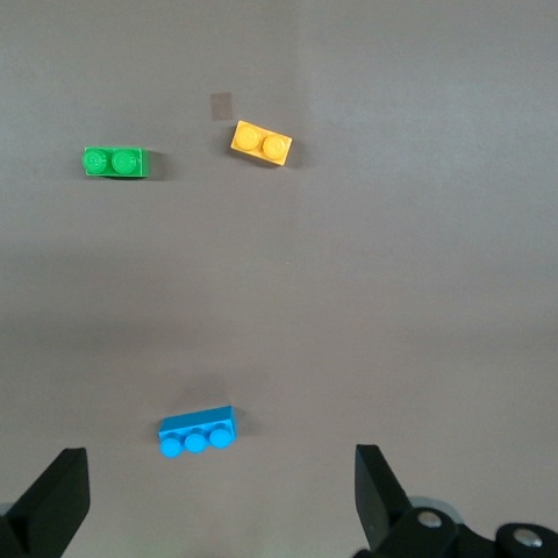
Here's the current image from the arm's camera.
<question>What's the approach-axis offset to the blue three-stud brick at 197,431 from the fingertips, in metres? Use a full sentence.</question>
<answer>Along the tool axis, the blue three-stud brick at 197,431 sits beyond the tool tip by 0.388 metres.</answer>
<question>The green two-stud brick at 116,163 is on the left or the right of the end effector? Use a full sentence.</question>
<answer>To line up with the green two-stud brick at 116,163, the gripper must shift left.</answer>
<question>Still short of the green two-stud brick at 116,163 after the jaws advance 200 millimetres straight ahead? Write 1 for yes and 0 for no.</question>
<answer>1</answer>
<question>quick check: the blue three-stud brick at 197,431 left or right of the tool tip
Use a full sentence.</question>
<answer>The lateral correction needed for the blue three-stud brick at 197,431 is to the left.</answer>
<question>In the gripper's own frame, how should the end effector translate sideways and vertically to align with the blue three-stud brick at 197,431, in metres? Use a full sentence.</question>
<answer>The gripper should go 0.060 metres to the left and 0.158 metres down.</answer>
